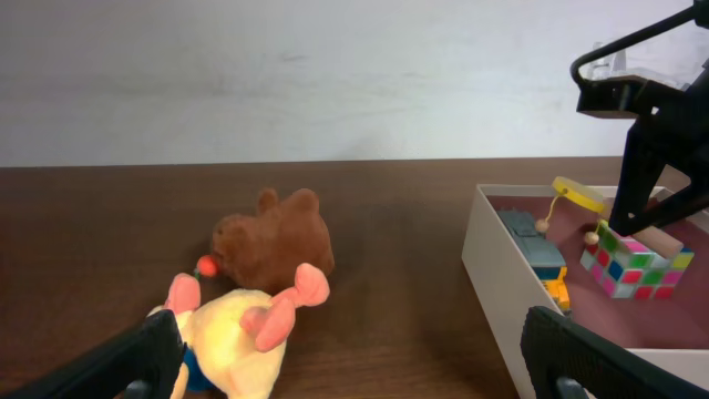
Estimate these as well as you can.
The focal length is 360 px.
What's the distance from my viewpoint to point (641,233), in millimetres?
280
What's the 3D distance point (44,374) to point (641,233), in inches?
18.6
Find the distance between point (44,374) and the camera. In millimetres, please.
268
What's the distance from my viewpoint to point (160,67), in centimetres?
52.8
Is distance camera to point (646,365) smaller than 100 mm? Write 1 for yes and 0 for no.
1
